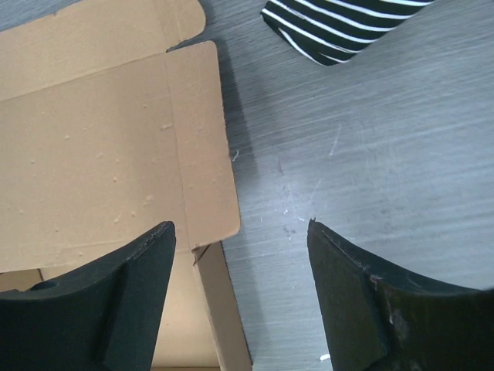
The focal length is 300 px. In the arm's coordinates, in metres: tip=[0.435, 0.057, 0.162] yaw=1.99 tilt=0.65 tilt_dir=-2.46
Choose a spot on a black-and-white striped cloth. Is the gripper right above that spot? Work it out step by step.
Black-and-white striped cloth: at (328, 30)
Spot straight below the gripper: (270, 170)
Error right in the image ≈ 0.044 m
Error up in the image ≈ 0.112 m
Image right, in the arm's axes = (cos(yaw), sin(yaw)) = (cos(1.99), sin(1.99)) = (-0.407, 0.913)
Image up, in the arm's axes = (-sin(yaw), cos(yaw)) = (-0.913, -0.407)
Move = error right · image right + error up · image up = 0.044 · (-0.407, 0.913) + 0.112 · (-0.913, -0.407) = (-0.120, -0.005) m
Goal = tip + move = (0.435, 0.057) + (-0.120, -0.005) = (0.315, 0.052) m
Distance to move = √((-0.120)² + (-0.005)²) = 0.120 m
Lined up (within 0.02 m)? 0.120 ≥ 0.02, so no
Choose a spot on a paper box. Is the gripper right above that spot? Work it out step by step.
Paper box: at (113, 144)
Spot straight below the gripper: (270, 170)
Error right in the image ≈ -0.145 m
Error up in the image ≈ 0.024 m
Image right, in the arm's axes = (cos(yaw), sin(yaw)) = (cos(1.99), sin(1.99)) = (-0.407, 0.913)
Image up, in the arm's axes = (-sin(yaw), cos(yaw)) = (-0.913, -0.407)
Move = error right · image right + error up · image up = -0.145 · (-0.407, 0.913) + 0.024 · (-0.913, -0.407) = (0.037, -0.142) m
Goal = tip + move = (0.435, 0.057) + (0.037, -0.142) = (0.472, -0.085) m
Distance to move = √(0.037² + (-0.142)²) = 0.147 m
Lined up (within 0.02 m)? 0.147 ≥ 0.02, so no
